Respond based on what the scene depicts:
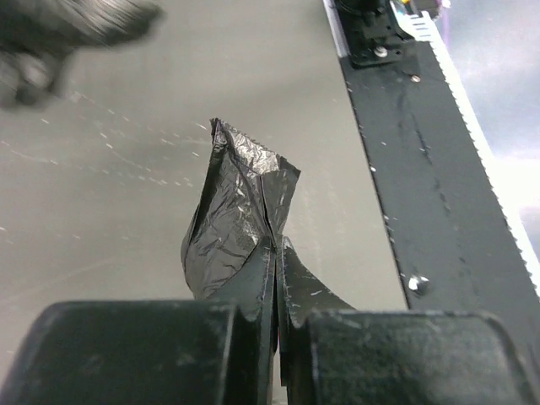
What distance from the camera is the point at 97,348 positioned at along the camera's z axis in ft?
0.103

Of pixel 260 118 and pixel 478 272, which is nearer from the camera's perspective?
pixel 478 272

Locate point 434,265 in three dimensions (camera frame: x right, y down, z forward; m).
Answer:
(0.149, 0.058, 0.303)

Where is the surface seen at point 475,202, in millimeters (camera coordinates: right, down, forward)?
(198, -1, 321)

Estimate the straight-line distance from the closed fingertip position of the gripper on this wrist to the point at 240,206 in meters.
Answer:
0.025

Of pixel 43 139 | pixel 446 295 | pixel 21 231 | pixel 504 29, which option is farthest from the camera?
pixel 504 29

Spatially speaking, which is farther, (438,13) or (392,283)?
(438,13)

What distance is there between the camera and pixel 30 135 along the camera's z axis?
358 mm

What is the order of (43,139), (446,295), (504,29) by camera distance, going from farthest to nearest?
(504,29) → (43,139) → (446,295)

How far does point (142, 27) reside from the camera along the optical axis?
41.4 centimetres

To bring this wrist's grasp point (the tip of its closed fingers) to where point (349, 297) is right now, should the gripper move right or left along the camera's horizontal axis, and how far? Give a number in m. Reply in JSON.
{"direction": "right", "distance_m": 0.067}

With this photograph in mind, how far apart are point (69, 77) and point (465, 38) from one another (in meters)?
0.480

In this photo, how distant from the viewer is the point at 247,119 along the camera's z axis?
364mm

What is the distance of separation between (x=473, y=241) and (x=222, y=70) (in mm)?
326

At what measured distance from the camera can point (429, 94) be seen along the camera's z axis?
0.368 metres

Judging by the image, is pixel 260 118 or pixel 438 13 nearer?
pixel 260 118

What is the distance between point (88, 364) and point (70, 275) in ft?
1.075

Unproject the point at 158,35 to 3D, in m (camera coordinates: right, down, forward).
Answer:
(-0.145, -0.210, 0.409)

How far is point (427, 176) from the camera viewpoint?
334 millimetres

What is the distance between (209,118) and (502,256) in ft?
1.061

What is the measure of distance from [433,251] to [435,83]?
0.642ft

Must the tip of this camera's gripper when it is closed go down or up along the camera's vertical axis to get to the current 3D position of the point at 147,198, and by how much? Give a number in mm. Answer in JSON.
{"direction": "up", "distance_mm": 23}

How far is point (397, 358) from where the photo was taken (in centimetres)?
3.0

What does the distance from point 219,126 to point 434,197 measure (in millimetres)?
248

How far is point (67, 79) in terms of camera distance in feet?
1.261

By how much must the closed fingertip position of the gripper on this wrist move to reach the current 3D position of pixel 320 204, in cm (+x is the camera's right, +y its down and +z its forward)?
(4.5, -1.8, 17.9)

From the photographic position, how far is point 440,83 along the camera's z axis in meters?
0.374
